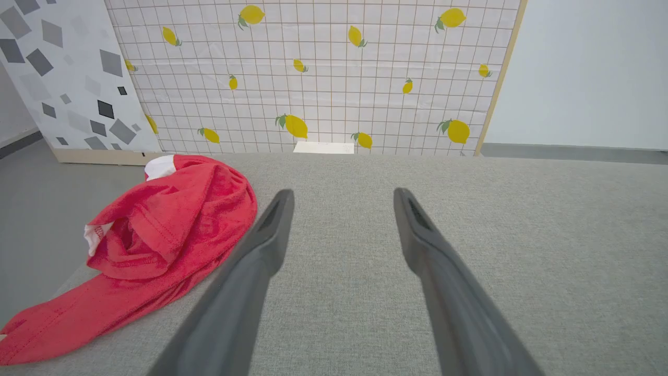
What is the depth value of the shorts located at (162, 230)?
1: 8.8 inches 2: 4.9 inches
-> 1
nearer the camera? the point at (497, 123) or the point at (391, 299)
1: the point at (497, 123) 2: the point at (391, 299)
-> 2
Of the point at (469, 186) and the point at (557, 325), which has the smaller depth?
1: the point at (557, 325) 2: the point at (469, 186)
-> 1
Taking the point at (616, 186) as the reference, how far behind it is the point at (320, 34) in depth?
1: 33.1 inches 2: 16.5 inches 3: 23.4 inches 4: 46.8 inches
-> 2
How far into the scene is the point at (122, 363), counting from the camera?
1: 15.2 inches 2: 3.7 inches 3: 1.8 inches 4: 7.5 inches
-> 4
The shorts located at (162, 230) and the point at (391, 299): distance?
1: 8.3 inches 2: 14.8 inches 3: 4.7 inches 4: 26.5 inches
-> 1
